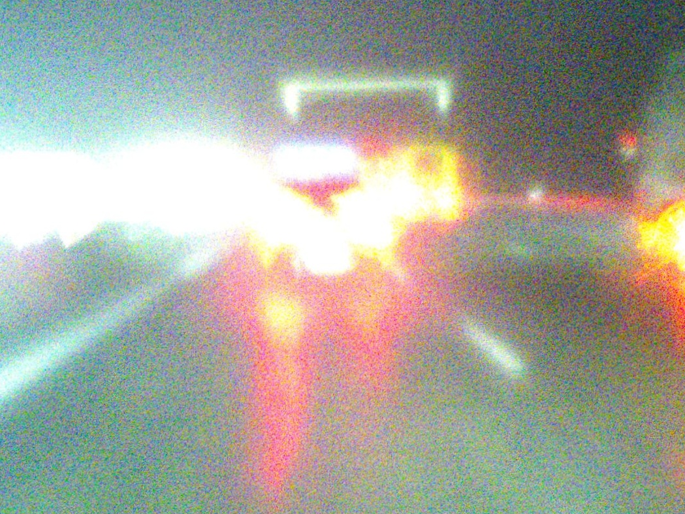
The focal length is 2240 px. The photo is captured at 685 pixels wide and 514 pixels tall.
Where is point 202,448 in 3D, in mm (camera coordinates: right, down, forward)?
(-796, 1080, 12714)

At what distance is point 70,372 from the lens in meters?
18.8

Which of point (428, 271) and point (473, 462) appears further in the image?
point (428, 271)

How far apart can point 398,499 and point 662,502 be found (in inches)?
51.0

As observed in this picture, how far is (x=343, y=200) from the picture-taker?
101ft

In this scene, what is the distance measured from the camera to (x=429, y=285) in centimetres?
3096

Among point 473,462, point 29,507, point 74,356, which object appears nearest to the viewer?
point 29,507

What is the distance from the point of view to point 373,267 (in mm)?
30732

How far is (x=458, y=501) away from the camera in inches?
429

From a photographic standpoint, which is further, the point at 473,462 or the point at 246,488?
the point at 473,462

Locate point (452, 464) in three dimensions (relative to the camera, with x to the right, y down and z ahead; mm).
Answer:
(595, 1120, 12188)

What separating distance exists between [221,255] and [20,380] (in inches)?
551

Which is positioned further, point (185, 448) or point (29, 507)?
point (185, 448)

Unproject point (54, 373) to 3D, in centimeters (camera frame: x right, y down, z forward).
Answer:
(-228, 91, 1766)

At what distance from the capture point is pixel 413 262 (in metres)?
30.9

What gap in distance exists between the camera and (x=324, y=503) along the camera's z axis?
34.7ft

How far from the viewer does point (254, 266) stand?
101ft

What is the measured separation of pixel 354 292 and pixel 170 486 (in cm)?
1978

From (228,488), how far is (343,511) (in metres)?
0.87

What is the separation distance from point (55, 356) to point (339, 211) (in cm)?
1220

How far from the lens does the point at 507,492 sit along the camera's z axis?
1105cm

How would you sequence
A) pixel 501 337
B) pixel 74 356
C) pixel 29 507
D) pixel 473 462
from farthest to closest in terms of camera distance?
pixel 501 337 > pixel 74 356 > pixel 473 462 > pixel 29 507

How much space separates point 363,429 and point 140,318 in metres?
12.6
